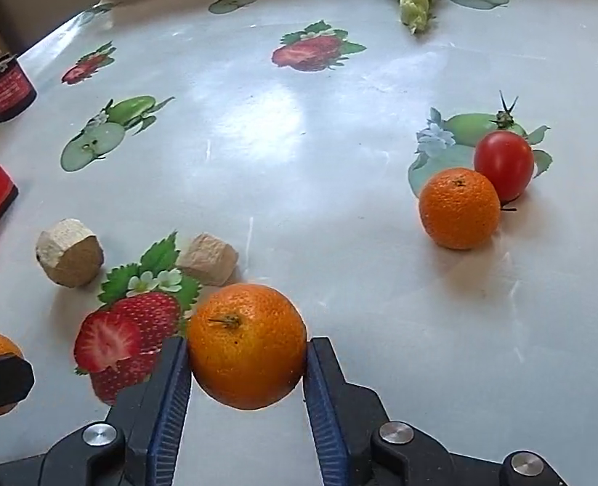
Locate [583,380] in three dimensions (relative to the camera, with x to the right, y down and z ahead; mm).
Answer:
(113, 53, 144)

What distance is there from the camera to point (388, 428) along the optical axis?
0.080 m

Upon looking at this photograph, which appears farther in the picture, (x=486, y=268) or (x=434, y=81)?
(x=434, y=81)

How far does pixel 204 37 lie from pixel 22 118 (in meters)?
0.212

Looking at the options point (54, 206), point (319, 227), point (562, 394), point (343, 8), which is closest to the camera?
point (562, 394)

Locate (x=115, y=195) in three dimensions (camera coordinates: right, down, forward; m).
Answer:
(-0.116, -0.031, 0.267)

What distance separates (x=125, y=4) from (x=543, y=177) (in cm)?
60.4

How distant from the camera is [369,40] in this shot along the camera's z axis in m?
0.330

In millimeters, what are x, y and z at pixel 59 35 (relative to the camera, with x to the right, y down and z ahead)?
(-331, -297, 518)

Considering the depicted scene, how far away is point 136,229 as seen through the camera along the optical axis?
0.793ft

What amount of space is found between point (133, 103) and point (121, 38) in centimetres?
19.1

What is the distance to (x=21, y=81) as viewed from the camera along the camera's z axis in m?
0.396

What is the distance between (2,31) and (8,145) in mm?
2030

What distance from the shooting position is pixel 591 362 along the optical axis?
14.7cm

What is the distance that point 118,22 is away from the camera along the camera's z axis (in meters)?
0.512

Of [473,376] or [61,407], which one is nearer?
[473,376]

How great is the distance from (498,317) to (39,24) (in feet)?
7.178

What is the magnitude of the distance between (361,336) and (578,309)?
0.096 m

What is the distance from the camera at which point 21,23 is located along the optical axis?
163.7cm

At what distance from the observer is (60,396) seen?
0.181 meters

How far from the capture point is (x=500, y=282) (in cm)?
17.9

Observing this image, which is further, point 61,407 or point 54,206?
point 54,206

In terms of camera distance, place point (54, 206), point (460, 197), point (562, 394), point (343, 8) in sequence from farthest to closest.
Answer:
point (343, 8) > point (54, 206) > point (460, 197) > point (562, 394)
